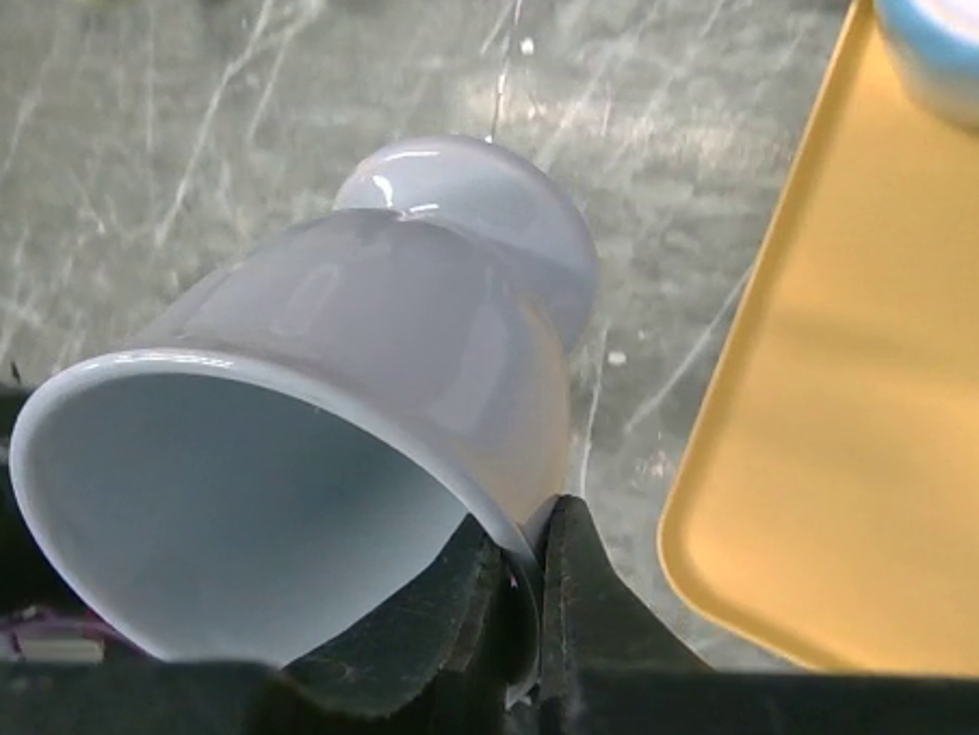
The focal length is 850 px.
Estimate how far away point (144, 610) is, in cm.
15.1
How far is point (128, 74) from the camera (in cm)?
47.0
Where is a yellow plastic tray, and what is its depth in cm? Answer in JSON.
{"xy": [962, 462], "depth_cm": 32.0}
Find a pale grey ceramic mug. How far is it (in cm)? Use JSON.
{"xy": [239, 478], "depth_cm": 16.7}
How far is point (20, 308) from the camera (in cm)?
53.2
